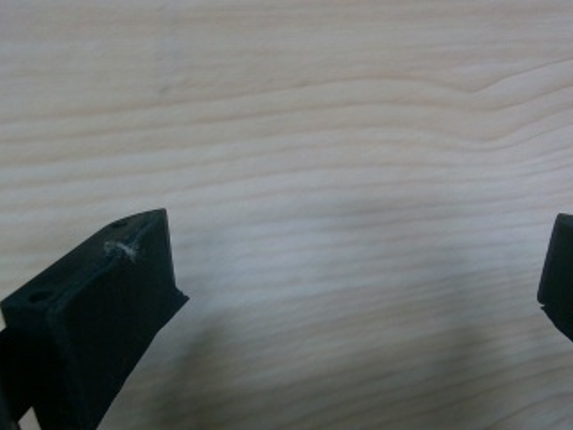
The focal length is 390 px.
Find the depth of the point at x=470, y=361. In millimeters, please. Approximately 100 millimeters.
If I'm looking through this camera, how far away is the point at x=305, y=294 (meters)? I'd estimate 0.113 meters.
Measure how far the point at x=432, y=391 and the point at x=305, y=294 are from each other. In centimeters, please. They're about 4.2 centimeters apart.
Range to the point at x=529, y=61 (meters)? It's about 0.154 meters away.
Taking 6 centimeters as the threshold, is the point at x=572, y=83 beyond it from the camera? yes
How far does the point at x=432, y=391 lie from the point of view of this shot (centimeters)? Its depth is about 9.8 centimeters.
